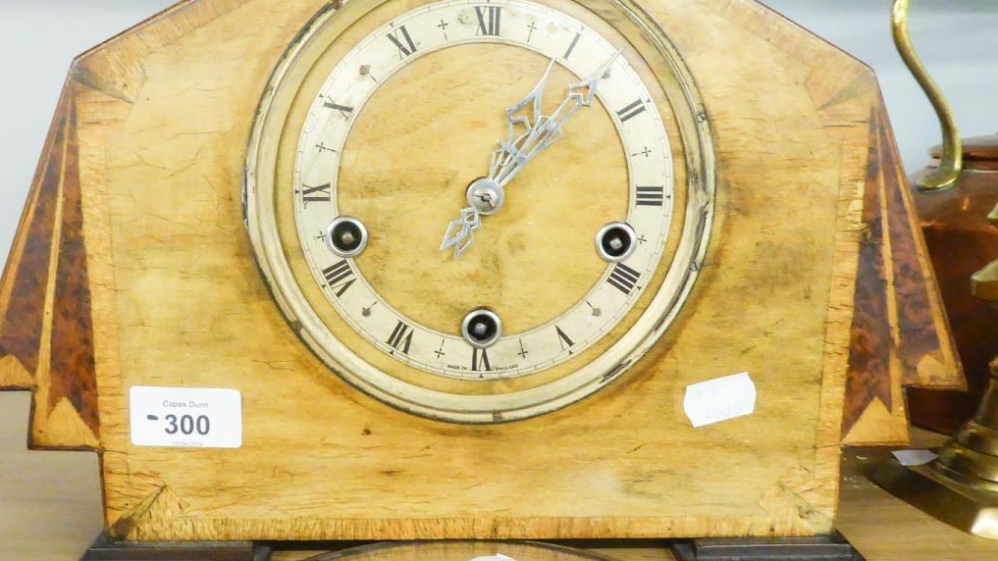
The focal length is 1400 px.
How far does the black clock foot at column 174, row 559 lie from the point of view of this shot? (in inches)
19.2 in.
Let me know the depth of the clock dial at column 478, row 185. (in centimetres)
47.0 cm.
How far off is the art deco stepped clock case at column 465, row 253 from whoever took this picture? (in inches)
18.9 in.
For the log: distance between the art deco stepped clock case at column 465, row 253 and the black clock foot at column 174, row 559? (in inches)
5.8 in.
